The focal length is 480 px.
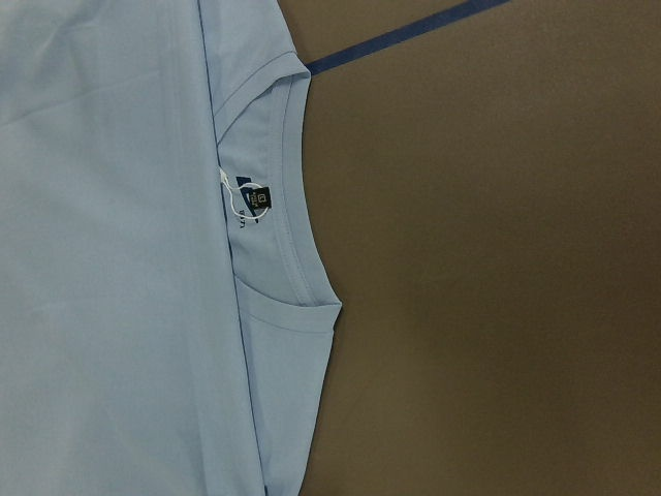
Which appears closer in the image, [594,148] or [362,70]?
[594,148]

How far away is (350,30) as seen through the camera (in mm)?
324

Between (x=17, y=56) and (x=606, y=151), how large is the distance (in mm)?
489

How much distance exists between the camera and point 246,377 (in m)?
0.325

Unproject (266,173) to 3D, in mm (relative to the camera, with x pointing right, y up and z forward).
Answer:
(-46, 52, 336)

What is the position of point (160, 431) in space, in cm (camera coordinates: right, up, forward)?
(-12.3, -13.3, 34.4)

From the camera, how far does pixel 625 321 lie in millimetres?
253

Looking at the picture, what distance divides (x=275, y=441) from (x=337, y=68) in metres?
0.253

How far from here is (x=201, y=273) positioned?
343mm

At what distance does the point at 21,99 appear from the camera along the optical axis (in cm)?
42.8

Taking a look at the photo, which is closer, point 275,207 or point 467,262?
point 467,262

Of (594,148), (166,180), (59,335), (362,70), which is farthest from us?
(59,335)

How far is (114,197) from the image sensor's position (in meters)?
0.378

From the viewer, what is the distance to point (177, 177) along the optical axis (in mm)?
359

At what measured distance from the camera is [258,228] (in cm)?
33.3

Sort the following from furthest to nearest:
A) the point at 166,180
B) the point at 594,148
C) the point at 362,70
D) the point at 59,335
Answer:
the point at 59,335, the point at 166,180, the point at 362,70, the point at 594,148

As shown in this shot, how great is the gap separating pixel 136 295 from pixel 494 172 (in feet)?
0.887

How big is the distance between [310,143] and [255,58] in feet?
0.258

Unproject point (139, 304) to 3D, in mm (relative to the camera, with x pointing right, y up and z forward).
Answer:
(-145, -44, 362)

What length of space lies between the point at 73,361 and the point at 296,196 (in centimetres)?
22.5

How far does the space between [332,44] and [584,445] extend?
28.9 cm

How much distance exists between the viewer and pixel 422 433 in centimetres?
28.3

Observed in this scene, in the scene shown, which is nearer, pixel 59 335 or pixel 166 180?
pixel 166 180
